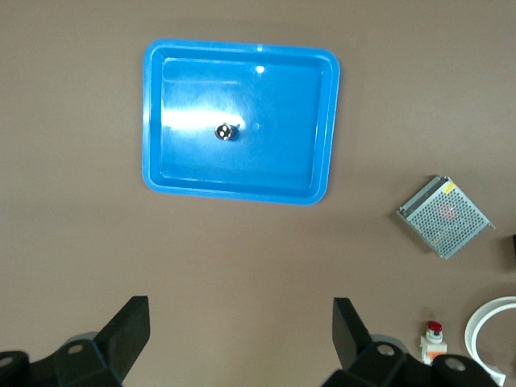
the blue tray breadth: 0.33 meters
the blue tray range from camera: 0.56 meters
